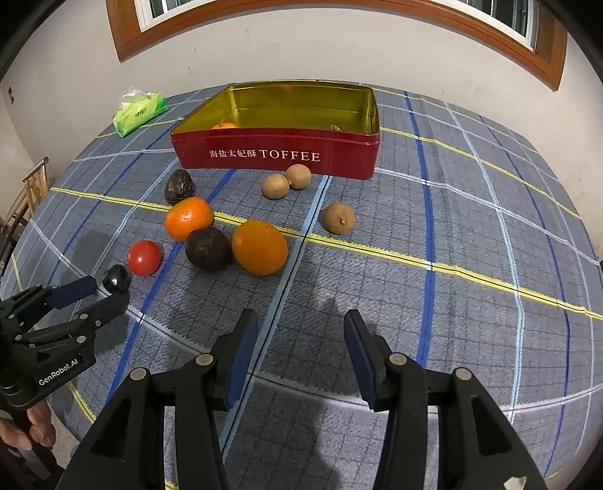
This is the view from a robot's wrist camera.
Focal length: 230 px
**If the camera pans left, does the dark wrinkled fruit near <181, 187> leave the frame later or earlier than whatever is at the centre right now?**
Later

**Dragging the dark wrinkled fruit near <181, 187> to the left in the image: toward the centre or away from the centre?**
Away from the centre

